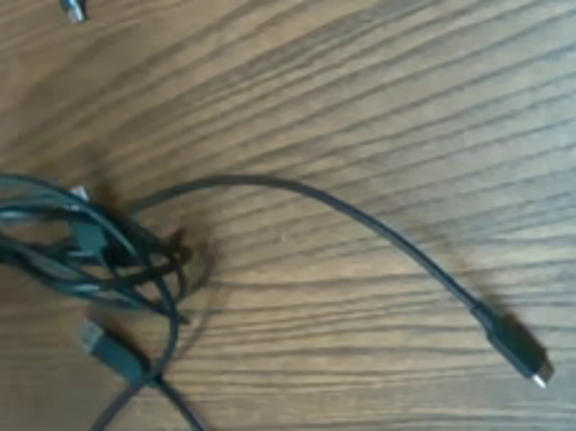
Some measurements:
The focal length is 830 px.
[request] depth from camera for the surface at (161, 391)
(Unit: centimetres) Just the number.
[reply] 41.4
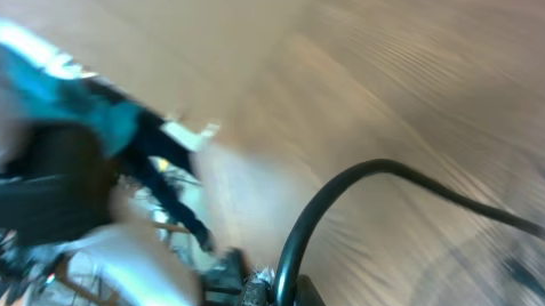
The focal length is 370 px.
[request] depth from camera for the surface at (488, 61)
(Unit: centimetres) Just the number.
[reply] 49.4
